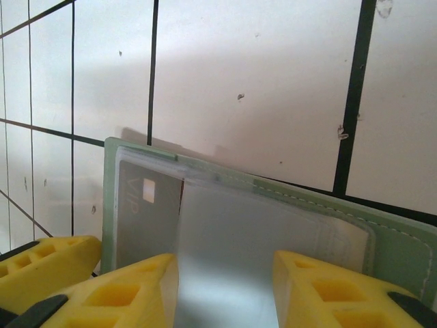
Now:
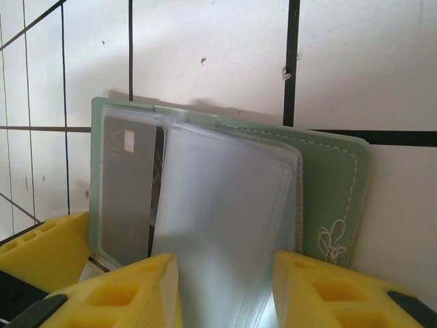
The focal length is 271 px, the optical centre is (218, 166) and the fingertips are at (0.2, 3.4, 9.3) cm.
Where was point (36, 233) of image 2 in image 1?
[31, 257]
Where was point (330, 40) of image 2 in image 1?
[403, 107]
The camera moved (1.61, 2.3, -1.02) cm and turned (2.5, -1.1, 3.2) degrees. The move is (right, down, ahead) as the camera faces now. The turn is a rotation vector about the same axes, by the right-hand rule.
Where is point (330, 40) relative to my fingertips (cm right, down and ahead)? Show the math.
Same point in image 1: (403, 107)
Lens distortion: small
Corrected for the turn = (403, 107) rotated by (-2.5, 1.1, -3.2) degrees = (406, 108)
Disparity in x = 406 - 330 = 76 px
Pixels from centre = 406 - 218 = 188 px
Depth = (focal length · move right - pixels from centre · move ahead) / disparity = (271 · 1.61 - 188 · (-1.02)) / 76 = (436.31 - (-191.76)) / 76 = 628.07 / 76 = 8.3 cm
Right of the camera = (x - centre x) · depth / focal length = (330 - 218) · 8.3 / 271 = 3.4 cm
Down from the camera = (y - centre y) · depth / focal length = (40 - 166) · 8.3 / 271 = -3.9 cm
From the fingertips = (right, down, depth) - fingertips = (3.4, -3.9, 8.3) - (0.2, 3.4, 9.3) = (3.2, -7.3, -1.0) cm
Between the fingers? no
